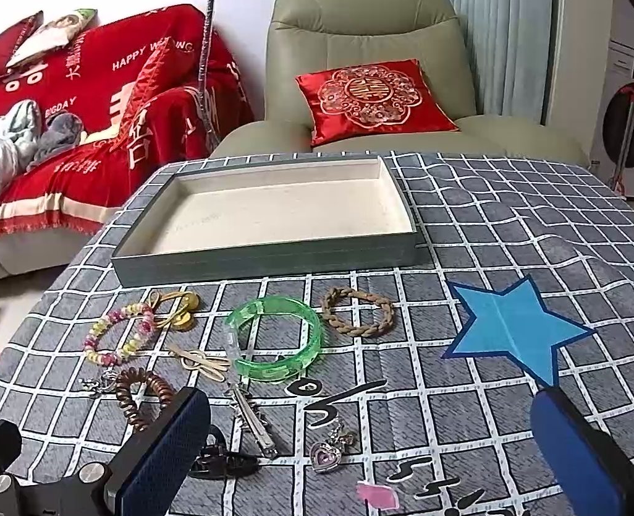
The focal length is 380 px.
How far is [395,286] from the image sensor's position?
1.042ft

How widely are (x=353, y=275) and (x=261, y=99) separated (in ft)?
5.288

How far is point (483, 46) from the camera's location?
121.7 centimetres

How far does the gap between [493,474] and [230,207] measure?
398 millimetres

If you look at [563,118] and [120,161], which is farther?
[563,118]

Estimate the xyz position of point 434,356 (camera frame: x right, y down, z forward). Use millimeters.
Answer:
(81, 69, 250)

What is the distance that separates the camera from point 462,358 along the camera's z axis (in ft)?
0.803

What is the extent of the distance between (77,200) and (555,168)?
1.256m

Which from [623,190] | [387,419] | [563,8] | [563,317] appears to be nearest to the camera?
[387,419]

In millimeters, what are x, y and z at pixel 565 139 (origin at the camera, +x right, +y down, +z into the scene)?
(660, -339, 841)

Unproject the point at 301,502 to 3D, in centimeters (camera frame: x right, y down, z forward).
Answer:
(-1.2, 12.8, 17.2)

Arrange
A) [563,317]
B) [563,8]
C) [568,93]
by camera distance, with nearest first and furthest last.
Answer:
1. [563,317]
2. [563,8]
3. [568,93]

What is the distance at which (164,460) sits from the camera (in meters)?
0.077

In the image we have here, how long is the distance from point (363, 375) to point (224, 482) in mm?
114

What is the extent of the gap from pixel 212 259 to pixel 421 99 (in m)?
0.948

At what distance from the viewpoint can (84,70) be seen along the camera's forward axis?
135.4 centimetres

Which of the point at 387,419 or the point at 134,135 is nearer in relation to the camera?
the point at 387,419

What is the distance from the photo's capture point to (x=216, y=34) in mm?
1483

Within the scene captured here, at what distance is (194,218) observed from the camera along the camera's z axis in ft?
1.465

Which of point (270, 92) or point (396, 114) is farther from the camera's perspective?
point (270, 92)

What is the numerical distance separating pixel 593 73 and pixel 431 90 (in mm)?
640

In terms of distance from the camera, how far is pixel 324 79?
1.126 m

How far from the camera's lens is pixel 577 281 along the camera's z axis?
0.985 ft
